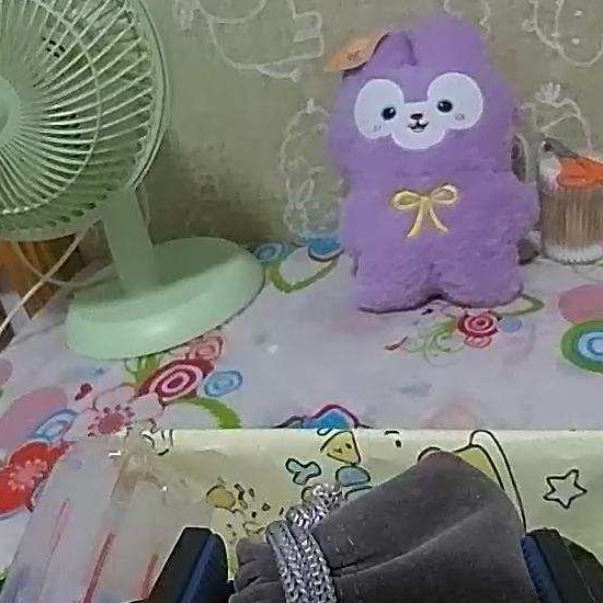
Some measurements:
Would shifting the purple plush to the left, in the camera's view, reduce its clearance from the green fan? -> Yes
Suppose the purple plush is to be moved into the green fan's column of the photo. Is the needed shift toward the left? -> Yes
